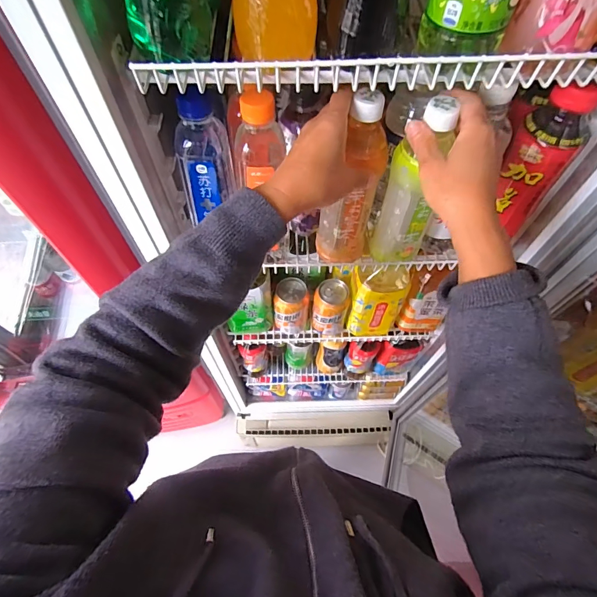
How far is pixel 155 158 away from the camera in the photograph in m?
0.390

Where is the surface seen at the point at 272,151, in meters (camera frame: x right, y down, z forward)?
(-0.027, -0.148, 0.381)

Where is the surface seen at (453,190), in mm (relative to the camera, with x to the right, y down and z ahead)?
(129, -89, 319)

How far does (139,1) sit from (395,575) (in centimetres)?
40.8

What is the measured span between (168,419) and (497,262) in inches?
43.08

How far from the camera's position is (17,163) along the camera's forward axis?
14.73 inches

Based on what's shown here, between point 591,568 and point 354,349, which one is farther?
point 354,349

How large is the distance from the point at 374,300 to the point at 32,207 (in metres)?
0.479

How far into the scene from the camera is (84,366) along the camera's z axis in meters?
0.250

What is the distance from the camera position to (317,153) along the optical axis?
0.317 meters

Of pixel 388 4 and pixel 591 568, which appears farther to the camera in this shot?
pixel 388 4

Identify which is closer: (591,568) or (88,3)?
(591,568)

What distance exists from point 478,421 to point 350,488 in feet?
0.463

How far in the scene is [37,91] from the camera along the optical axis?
364mm

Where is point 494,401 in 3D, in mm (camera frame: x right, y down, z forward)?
(154, 82, 299)

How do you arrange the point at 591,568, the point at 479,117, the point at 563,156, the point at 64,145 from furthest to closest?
the point at 64,145 > the point at 563,156 > the point at 479,117 > the point at 591,568

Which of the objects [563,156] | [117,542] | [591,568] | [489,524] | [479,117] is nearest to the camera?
[117,542]

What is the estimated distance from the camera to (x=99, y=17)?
284 mm

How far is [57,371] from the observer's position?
9.68 inches

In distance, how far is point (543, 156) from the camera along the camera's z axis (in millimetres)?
375

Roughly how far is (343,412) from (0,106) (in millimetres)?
1058

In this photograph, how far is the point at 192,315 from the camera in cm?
28.7

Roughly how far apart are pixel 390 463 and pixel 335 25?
1.078 metres
